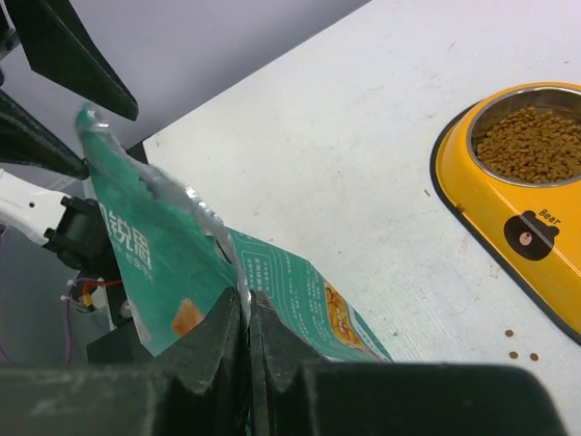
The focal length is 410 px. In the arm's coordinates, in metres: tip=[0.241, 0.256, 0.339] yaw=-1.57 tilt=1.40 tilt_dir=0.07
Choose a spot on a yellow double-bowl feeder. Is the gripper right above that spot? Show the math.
Yellow double-bowl feeder: pixel (530, 225)
Going straight down, the gripper lands at: (244, 299)
Gap right in the picture ≈ 0.188 m
Gap up in the picture ≈ 0.163 m
Picture right, in the arm's axes = (cos(yaw), sin(yaw)) = (cos(-1.57), sin(-1.57)) = (0.001, -1.000)
Picture up, in the arm's axes = (-sin(yaw), cos(yaw)) = (1.000, 0.001)
Move = gap right * picture right + gap up * picture up = 0.188 * (0.001, -1.000) + 0.163 * (1.000, 0.001) = (0.163, -0.188) m
Goal = tip + move = (0.241, 0.256) + (0.163, -0.188) = (0.404, 0.068) m
Distance to move = sqrt(0.163^2 + (-0.188)^2) = 0.249 m
Lined up (within 0.02 m)? 0.249 >= 0.02, so no
